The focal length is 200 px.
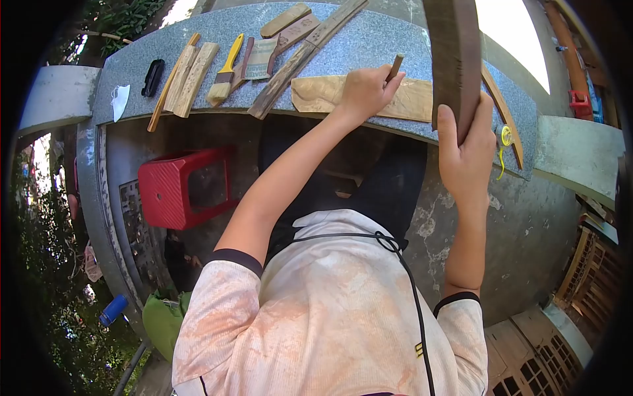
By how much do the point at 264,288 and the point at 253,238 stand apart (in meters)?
0.167

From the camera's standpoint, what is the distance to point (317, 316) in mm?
236

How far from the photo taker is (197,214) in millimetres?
729

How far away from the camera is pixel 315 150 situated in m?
0.329

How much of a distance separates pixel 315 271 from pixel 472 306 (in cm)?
30.4

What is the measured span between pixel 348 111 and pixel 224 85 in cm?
26.4

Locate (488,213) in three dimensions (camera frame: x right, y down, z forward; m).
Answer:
(1.440, 0.075, 1.287)

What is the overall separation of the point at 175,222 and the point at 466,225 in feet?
2.950

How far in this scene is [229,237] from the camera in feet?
0.953

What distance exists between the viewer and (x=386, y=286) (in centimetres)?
31.3

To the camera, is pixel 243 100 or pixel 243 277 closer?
pixel 243 277

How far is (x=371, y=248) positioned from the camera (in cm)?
40.8

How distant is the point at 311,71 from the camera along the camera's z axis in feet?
1.215

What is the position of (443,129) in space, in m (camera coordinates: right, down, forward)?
(0.135, -0.082, 0.181)

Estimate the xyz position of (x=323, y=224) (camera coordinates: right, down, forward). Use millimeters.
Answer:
(7, 45, 457)

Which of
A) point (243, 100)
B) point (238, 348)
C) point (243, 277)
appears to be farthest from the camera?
point (243, 100)

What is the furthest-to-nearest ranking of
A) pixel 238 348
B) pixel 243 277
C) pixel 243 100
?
pixel 243 100
pixel 243 277
pixel 238 348

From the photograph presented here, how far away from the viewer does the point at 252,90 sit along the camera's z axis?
1.246 ft

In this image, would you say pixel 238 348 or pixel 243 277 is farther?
pixel 243 277

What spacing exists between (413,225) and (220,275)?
121.4 centimetres

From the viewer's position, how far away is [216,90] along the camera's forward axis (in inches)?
13.22

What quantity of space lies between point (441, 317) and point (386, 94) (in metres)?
0.424
